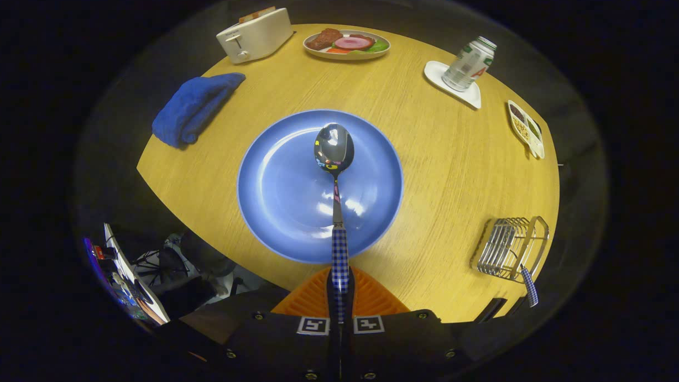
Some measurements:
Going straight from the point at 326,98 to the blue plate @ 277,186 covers 7 inches.
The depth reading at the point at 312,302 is 3 inches.
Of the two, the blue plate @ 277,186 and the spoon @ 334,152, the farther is the blue plate.
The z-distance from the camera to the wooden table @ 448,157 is 9 inches.
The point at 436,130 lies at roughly 10 inches from the camera.
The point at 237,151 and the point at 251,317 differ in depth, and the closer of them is the point at 251,317.
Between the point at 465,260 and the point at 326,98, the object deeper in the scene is the point at 326,98.
